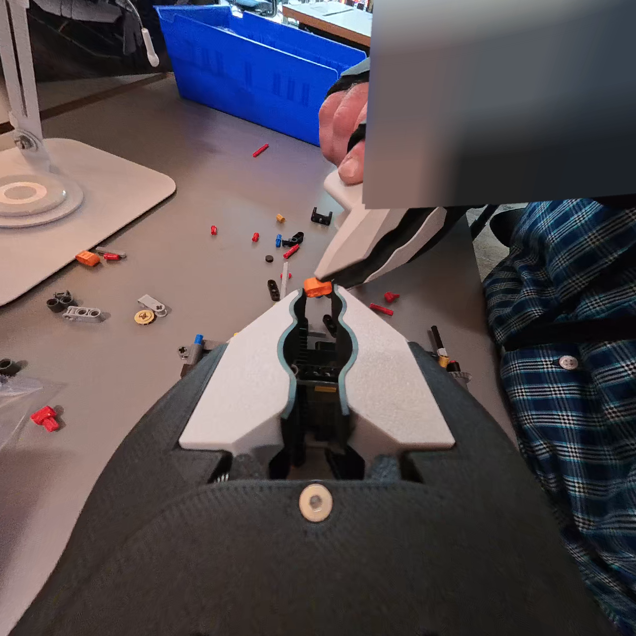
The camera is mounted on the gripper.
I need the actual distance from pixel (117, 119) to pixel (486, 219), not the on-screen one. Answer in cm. 85.1 centimetres.
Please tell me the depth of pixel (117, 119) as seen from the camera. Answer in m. 0.374 metres.
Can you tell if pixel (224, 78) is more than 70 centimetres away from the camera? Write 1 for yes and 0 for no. 0
